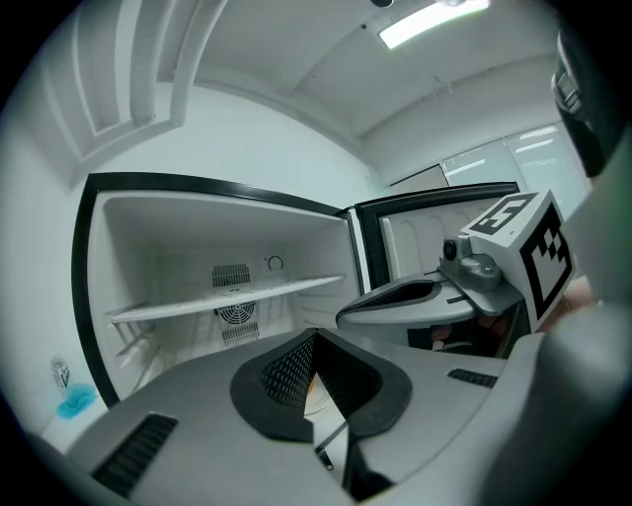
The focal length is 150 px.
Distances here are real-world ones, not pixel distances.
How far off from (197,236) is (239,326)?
223 millimetres

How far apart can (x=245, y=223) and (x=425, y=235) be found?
1.081 ft

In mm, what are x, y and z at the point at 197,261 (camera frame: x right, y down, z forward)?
(-264, 17, 277)

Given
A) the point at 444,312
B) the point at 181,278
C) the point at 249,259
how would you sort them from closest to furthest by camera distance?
the point at 444,312 < the point at 181,278 < the point at 249,259

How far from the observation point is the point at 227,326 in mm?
290

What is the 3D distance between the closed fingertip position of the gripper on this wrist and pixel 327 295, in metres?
0.245

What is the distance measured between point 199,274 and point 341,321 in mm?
319

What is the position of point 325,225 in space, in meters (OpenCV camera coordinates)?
(0.019, -0.060, 0.318)

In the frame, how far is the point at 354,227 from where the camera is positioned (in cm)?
31.3

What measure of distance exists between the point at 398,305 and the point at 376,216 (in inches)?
8.56

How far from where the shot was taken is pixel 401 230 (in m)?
0.268

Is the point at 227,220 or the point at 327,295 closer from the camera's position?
the point at 227,220

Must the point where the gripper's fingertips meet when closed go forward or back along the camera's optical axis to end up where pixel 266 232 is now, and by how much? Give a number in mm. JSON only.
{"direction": "forward", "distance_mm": 180}

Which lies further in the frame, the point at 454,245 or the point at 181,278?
the point at 181,278

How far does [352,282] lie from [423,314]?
230 mm

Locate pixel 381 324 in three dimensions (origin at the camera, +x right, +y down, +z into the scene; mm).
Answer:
(46, 50, 94)

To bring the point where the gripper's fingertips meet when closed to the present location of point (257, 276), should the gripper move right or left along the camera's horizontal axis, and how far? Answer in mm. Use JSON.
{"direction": "left", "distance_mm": 166}

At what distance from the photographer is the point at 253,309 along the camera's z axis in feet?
1.112

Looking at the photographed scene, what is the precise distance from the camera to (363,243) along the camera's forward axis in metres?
0.292

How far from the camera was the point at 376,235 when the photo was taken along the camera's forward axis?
0.280 m

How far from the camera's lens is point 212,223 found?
0.637 ft

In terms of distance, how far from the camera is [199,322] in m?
0.251

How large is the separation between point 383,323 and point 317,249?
29.1cm

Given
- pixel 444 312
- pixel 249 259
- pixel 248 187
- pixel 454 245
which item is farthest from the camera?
pixel 249 259

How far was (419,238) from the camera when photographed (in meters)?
0.259

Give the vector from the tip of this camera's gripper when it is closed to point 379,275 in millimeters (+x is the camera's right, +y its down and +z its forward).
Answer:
(116, -11, 168)

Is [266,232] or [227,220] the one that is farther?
[266,232]
